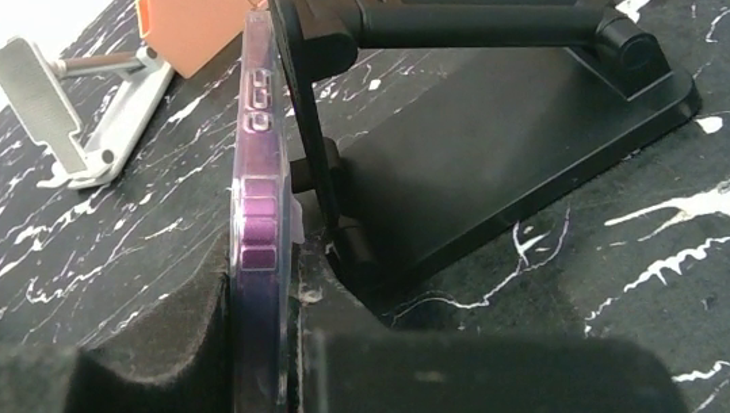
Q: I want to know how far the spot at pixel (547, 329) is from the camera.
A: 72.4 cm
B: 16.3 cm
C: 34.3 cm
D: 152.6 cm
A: B
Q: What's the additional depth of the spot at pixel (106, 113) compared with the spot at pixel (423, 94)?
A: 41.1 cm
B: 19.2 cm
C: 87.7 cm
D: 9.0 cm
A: B
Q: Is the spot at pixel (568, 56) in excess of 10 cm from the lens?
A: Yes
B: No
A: A
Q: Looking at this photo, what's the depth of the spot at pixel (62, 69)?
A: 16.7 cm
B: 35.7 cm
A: B
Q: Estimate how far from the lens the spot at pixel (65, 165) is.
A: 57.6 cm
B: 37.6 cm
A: B
